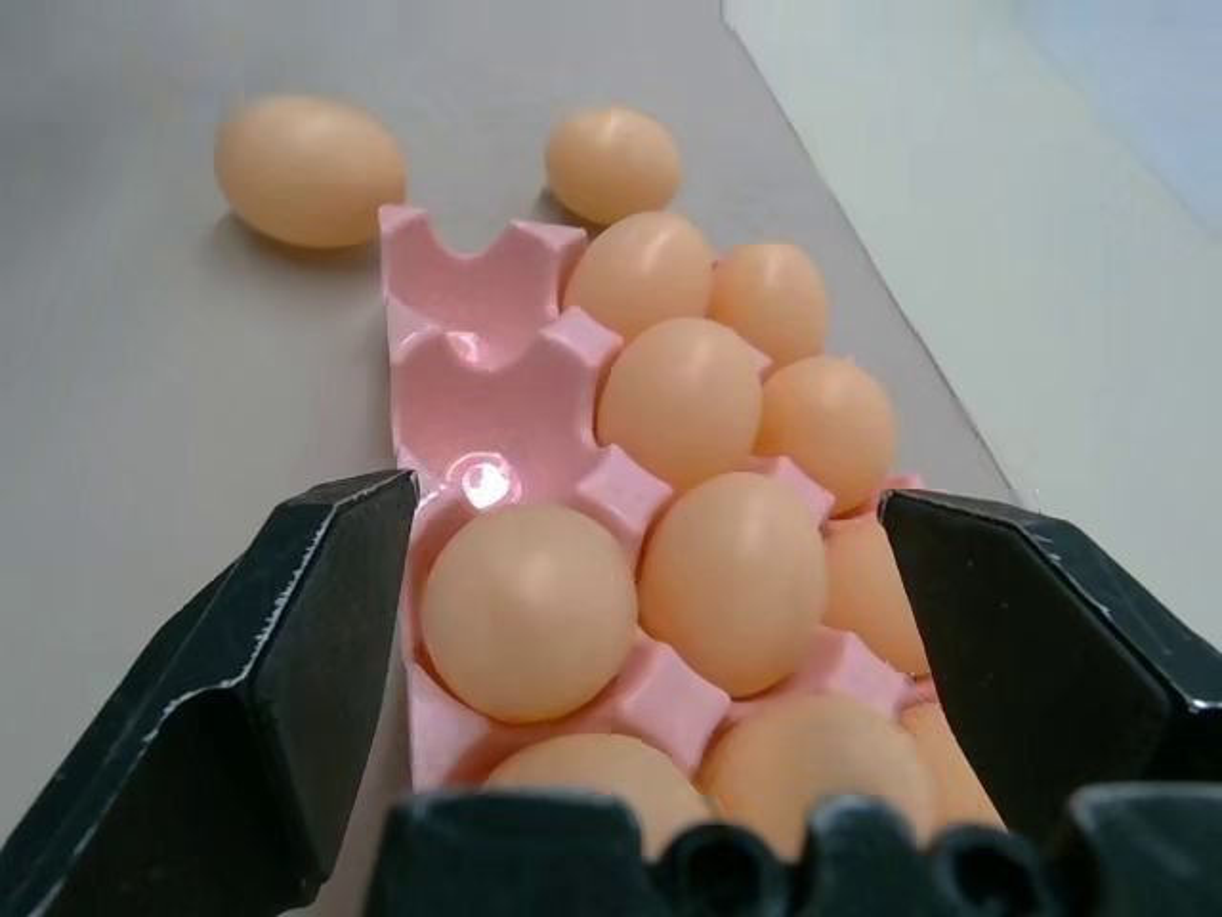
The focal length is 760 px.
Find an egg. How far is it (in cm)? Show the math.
Pixel: (308, 167)
Endpoints: (216, 171), (405, 171)
Span in the image = 405 − 216 = 189 px
Actual span ≈ 4.9 cm
Distance from the camera = focal length × actual span ÷ span in the image = 760 × 4.9 ÷ 189 = 19.7 cm
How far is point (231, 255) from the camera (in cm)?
20.7
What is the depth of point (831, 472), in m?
0.190
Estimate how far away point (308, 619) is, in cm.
6.5
